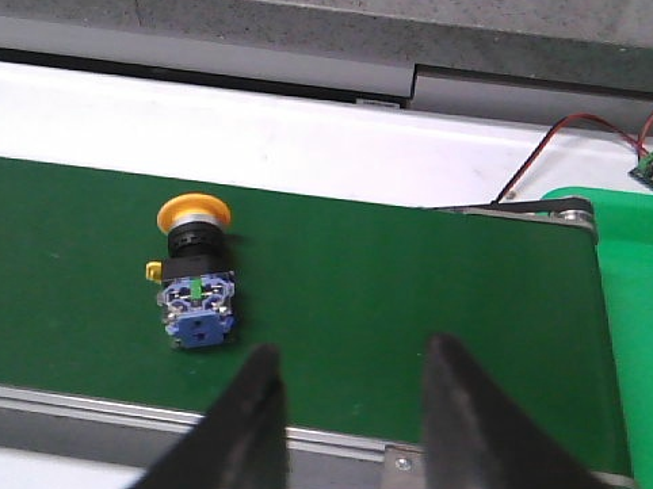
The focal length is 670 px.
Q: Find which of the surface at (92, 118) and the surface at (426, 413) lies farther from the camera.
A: The surface at (92, 118)
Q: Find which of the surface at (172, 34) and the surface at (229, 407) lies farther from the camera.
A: The surface at (172, 34)
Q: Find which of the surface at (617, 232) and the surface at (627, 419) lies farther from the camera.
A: The surface at (617, 232)
